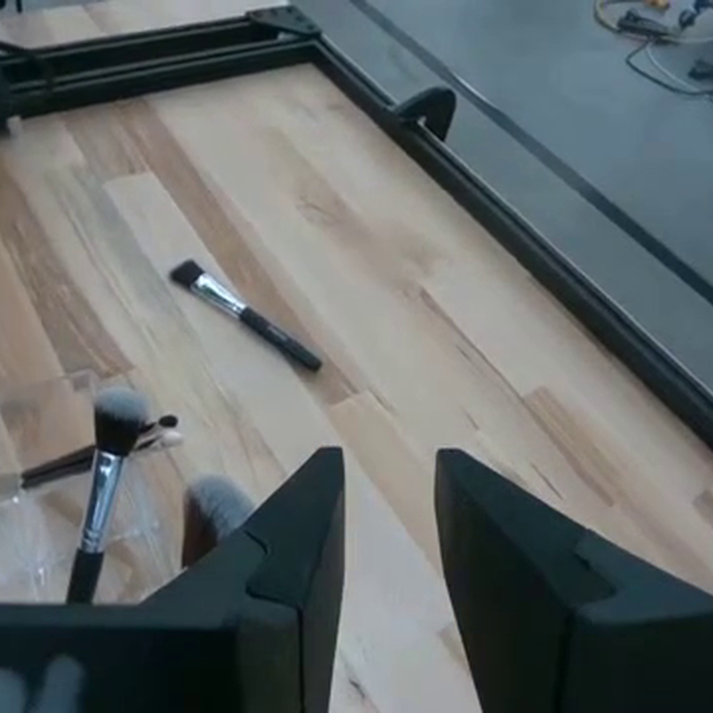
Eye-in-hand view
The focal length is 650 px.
fingertips to the silver ferrule at pixel (109,464) ... 0.181 metres
end effector to the brush at pixel (189,274) axial ... 0.350 metres
the brush at pixel (189,274) lateral side ... left
